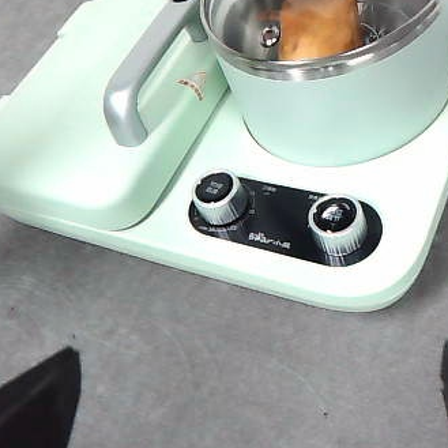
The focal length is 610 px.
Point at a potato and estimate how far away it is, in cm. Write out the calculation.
Position in the image: (317, 18)
Endpoints: (279, 22), (359, 15)
Size in the image = sqrt((359 - 279)**2 + (22 - 15)**2) = 80 px
True size ~ 5.0 cm
Distance = focal length * true size / size in the image = 610 * 5.0 / 80 = 38.1 cm
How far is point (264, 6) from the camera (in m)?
0.410
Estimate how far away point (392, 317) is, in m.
0.396
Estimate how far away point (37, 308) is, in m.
0.481
